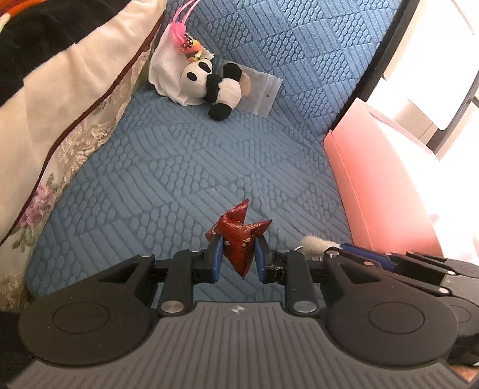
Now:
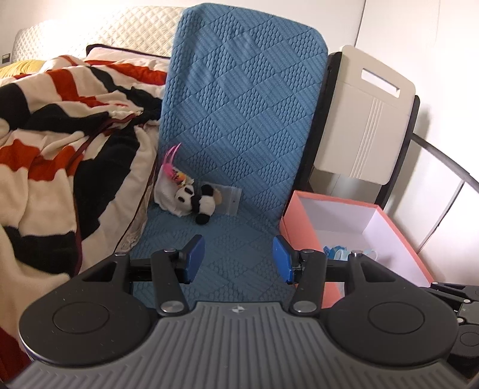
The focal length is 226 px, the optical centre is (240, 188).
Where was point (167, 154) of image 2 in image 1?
[179, 12]
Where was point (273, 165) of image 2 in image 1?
[335, 55]
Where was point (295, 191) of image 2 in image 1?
[357, 100]
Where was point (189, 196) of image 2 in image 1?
[205, 74]
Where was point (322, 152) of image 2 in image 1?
[396, 61]
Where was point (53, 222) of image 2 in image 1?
out of view
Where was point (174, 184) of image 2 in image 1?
[182, 57]
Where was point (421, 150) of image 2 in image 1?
[476, 109]
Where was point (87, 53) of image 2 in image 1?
out of view
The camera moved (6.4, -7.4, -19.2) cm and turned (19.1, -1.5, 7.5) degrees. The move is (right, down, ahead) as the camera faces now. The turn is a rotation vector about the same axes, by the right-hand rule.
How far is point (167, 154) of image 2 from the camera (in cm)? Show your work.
Match in image 1: (179, 12)
Lens distortion: too large to triangulate
Depth ≈ 51.3 cm
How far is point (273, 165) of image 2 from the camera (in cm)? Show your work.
Match in image 1: (335, 55)
Lens distortion: too large to triangulate
Depth ≈ 55.8 cm
